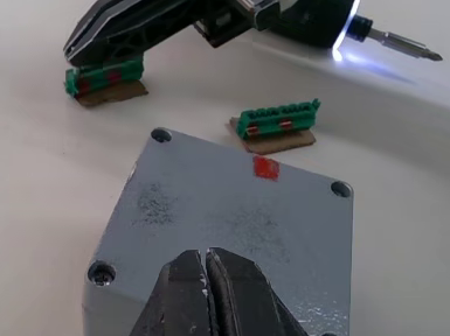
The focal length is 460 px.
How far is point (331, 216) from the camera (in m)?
0.151
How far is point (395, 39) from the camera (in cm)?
30.5
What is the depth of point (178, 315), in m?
0.069
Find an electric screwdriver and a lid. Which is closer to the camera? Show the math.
Electric screwdriver: pixel (334, 22), depth: about 27.3 cm
Lid: pixel (247, 214), depth: about 14.6 cm
Compare the depths: 14.6 < 27.3
Closer to the camera: lid
